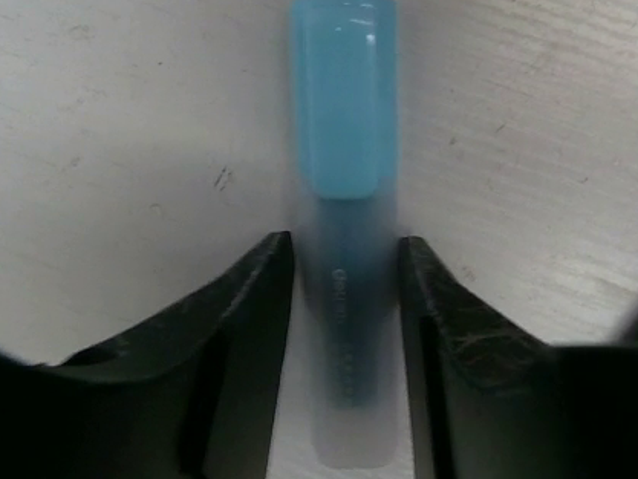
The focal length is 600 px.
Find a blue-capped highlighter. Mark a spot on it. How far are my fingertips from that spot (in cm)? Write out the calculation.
Where the fingertips would meet: at (344, 249), depth ≈ 14.9 cm
Blue-capped highlighter: at (341, 26), depth ≈ 12.7 cm
Forward = object depth − fingertip depth = 12.7 − 14.9 = -2.2 cm
Right of the fingertips ≈ 0.0 cm
Down from the fingertips ≈ -4.9 cm
Distance = √(forward² + right² + down²) = √((-2.2)² + 0.0² + (-4.9)²) = 5.4 cm
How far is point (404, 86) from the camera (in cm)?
14.2
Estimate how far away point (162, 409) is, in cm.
6.3
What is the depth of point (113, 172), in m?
0.153
